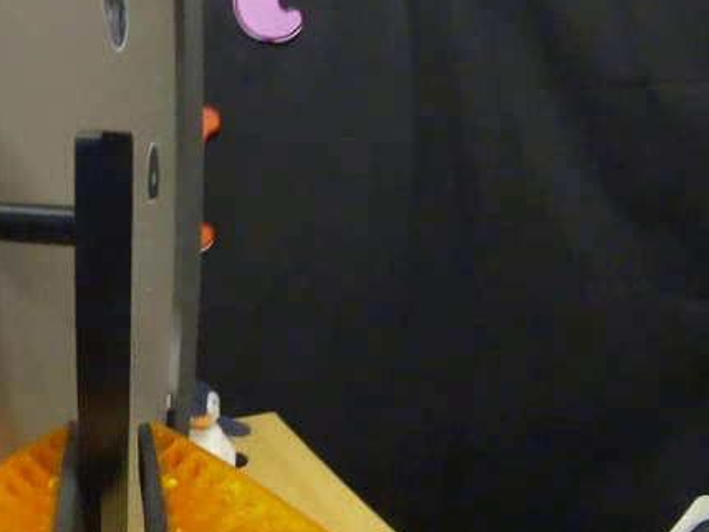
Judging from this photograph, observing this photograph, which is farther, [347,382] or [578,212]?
[347,382]

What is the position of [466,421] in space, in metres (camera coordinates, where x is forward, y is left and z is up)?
(1.113, -0.267, -0.371)

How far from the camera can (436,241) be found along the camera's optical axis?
1141 mm

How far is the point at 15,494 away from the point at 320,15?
1.02 meters

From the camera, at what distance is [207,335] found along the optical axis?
0.97 metres

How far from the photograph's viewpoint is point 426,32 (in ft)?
3.46

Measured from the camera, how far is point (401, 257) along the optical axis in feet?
3.84

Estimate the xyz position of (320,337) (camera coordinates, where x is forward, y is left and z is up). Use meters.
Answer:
(1.109, 0.063, -0.164)

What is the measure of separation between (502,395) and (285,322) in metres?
0.48

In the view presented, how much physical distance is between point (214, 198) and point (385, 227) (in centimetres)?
38.0

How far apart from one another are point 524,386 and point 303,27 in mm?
870

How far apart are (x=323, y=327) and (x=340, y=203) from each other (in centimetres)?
28.5

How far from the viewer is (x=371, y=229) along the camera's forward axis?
1104 mm

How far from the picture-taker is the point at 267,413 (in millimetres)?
1097

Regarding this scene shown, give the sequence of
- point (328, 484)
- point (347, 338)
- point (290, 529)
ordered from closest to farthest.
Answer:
point (290, 529) < point (328, 484) < point (347, 338)

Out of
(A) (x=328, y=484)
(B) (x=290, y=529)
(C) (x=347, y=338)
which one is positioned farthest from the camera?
(C) (x=347, y=338)

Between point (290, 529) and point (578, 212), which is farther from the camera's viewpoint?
point (578, 212)

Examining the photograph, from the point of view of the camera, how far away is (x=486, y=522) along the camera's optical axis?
1.06m

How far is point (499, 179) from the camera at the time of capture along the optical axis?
1.01 m

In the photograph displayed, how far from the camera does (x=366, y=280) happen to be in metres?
1.13

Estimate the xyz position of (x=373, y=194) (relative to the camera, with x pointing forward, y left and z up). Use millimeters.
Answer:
(1086, -41, 158)

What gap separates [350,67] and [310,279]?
470 mm
